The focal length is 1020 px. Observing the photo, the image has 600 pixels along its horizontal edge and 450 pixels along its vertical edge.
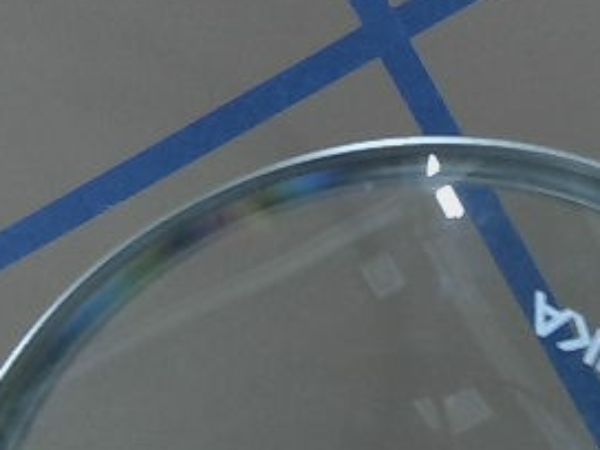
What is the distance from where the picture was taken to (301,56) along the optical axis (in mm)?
296

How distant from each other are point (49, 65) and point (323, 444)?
0.443ft

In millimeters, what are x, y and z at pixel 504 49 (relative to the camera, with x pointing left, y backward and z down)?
(-59, -289, -50)

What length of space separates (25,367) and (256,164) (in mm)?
108

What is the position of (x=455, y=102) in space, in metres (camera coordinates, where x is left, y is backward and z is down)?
(-0.045, -0.293, -0.035)

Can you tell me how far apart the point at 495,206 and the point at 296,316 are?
2.53 inches

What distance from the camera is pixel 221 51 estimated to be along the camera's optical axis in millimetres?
299

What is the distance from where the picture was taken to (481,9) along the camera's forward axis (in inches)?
11.35

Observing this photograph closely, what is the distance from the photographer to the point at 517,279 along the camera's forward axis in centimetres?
28.3

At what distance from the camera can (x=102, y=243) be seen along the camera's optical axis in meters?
0.309

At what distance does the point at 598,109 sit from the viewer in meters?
0.288

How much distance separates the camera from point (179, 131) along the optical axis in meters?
0.303

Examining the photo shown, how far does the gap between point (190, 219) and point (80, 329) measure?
0.104 feet

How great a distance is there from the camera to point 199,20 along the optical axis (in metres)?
0.298

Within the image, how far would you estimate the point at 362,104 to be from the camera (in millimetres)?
296

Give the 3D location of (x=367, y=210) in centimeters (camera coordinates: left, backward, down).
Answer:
(-1.9, -28.6, -0.4)

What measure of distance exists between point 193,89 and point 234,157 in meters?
0.023
